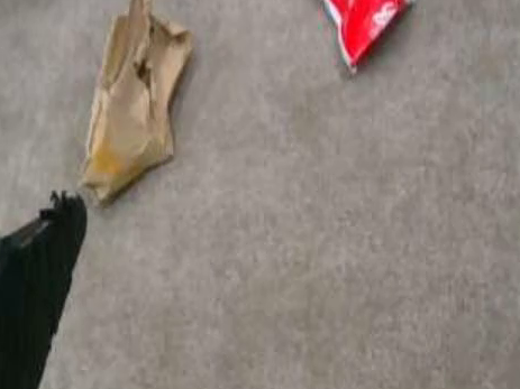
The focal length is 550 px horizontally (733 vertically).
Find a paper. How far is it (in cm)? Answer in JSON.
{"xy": [130, 140], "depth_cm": 50.9}
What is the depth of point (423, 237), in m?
0.417
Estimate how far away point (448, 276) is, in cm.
39.5
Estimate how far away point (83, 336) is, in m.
0.450
